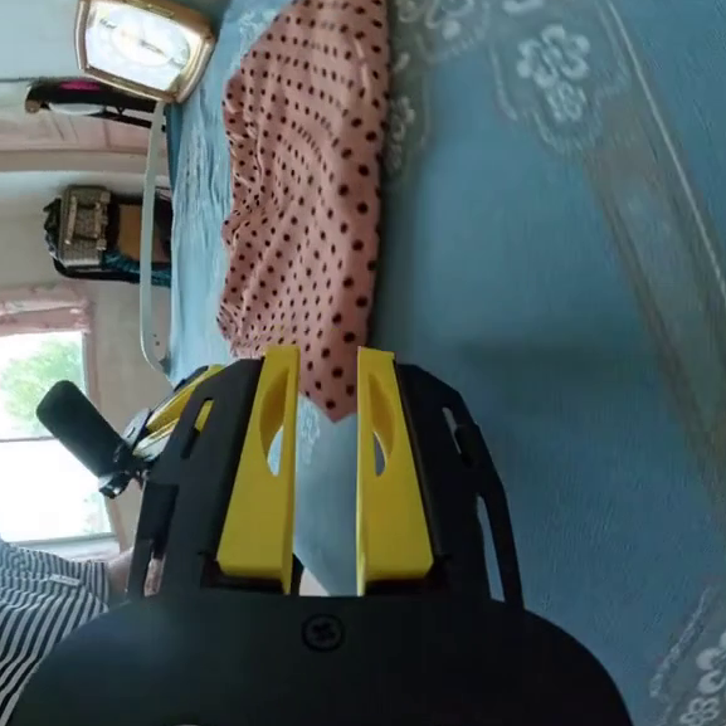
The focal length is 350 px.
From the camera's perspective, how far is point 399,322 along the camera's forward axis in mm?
231

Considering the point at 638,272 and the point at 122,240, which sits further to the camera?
the point at 122,240

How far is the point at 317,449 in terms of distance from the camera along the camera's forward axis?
331 mm

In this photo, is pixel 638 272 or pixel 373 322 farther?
pixel 373 322

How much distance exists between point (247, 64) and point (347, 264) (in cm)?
29.6

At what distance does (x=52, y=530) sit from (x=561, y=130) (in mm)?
5213

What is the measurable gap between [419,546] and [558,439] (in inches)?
4.56

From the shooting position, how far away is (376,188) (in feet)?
0.734

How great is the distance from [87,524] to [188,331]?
425.7cm

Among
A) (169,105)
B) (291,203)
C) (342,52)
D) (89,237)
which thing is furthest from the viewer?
(89,237)

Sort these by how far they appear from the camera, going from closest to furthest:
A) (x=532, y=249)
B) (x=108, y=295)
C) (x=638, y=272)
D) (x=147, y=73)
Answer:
(x=638, y=272) < (x=532, y=249) < (x=147, y=73) < (x=108, y=295)

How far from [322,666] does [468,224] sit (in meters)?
0.196

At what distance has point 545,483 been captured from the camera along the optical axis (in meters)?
0.153

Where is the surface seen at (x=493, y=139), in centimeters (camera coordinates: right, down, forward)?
(7.2, -11.8, 16.0)

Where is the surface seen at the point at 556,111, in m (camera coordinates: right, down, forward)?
(0.095, -0.117, 0.128)

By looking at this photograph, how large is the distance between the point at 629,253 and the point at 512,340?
69 mm

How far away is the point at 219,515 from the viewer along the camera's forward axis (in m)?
0.064

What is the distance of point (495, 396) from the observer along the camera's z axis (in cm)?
17.7

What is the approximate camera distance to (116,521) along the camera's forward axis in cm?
319.2

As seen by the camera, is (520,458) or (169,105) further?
(169,105)

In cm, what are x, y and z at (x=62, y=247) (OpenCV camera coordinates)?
(-210.7, -83.0, 183.1)

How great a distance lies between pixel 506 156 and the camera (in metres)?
0.157

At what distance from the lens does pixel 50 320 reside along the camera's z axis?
2485 mm
